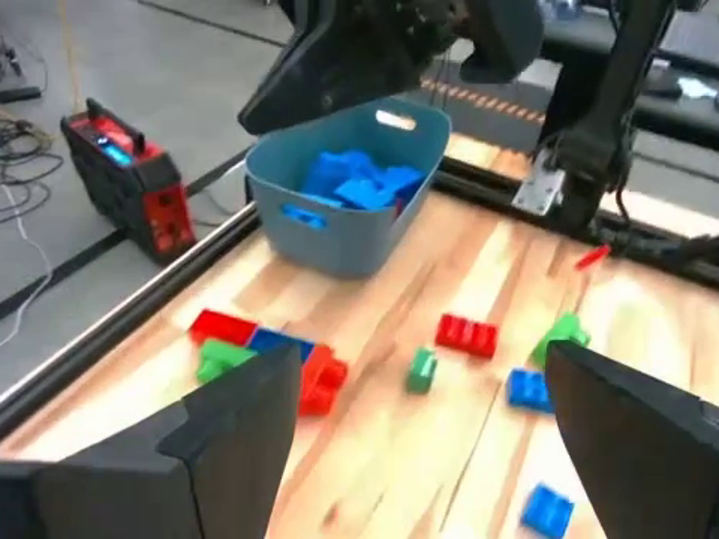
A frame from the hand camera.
Is the red block near (x=219, y=327) left or right of the robot hand? Tell me briefly.
=> Left for the red block near (x=219, y=327).
Is the blue block near (x=529, y=396) left or right of the robot hand? Tell me briefly.
=> Right for the blue block near (x=529, y=396).
I want to know the distance between the gripper fingertips and the sharp green block near (x=426, y=361). Roughly is fine. Tell me briefly.
=> Estimated at 0.37 m.
What depth does the camera see the blue block near (x=529, y=396) at? Roughly is fine. Tell me briefly.
=> 0.47 m from the camera.
Going 0.5 m along the direction the fingers point: short of the red block near (x=219, y=327) still?
=> no
Identify whether the end effector should move up or down in the wrist image to point at the blue block near (x=529, y=396). Tell me briefly.
=> Camera frame says down.
